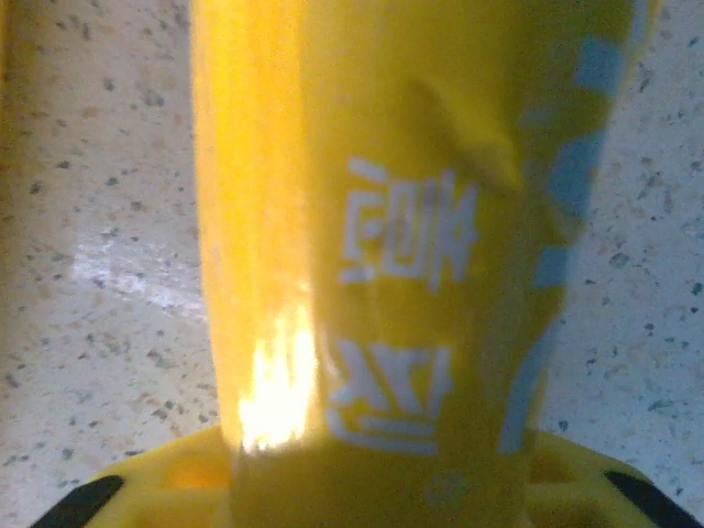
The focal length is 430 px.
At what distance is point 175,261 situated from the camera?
9.0 centimetres

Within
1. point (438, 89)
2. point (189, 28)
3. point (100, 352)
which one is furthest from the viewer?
point (100, 352)

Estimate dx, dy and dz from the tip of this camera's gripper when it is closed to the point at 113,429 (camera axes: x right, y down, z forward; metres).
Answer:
(-0.060, 0.005, 0.011)

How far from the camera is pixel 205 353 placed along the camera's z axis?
0.096 m

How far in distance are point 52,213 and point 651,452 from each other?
0.469 ft

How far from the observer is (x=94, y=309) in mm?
94

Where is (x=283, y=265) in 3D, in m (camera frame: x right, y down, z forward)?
(-0.009, 0.000, 0.057)

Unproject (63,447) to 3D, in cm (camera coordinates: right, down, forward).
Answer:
(-7.2, 4.5, 10.6)

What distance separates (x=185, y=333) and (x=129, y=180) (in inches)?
1.35

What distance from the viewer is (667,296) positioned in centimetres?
8.8

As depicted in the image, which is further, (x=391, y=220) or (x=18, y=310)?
(x=18, y=310)

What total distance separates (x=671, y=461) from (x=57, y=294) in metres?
0.145

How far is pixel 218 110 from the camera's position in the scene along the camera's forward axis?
0.062 m

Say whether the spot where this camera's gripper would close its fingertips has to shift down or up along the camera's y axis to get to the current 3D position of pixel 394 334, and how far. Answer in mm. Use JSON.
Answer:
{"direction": "up", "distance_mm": 26}

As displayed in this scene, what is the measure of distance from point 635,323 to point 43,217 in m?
0.126

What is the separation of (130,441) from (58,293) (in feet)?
0.131

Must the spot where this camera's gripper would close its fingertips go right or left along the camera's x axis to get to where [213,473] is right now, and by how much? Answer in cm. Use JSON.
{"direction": "left", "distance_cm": 2.4}

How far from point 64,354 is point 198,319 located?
0.034 meters

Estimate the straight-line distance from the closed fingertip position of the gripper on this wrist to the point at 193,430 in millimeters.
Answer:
41

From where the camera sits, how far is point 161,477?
0.204 feet

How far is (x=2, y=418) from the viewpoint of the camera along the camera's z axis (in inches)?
4.11

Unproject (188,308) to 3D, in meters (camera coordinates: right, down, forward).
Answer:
(-0.036, 0.009, 0.093)

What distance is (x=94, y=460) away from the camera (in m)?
0.107

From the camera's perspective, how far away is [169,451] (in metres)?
0.070

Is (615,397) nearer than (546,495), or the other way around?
(546,495)

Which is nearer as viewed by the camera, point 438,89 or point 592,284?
point 438,89

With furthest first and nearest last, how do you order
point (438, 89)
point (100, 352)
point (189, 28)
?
point (100, 352) > point (189, 28) > point (438, 89)
